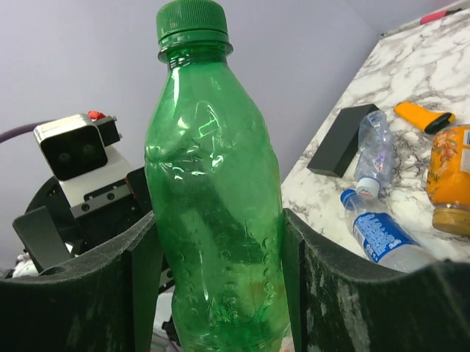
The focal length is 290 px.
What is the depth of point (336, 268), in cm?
7.2
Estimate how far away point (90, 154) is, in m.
0.227
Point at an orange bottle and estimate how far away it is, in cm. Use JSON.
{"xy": [448, 188], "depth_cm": 30.6}
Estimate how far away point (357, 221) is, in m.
0.381
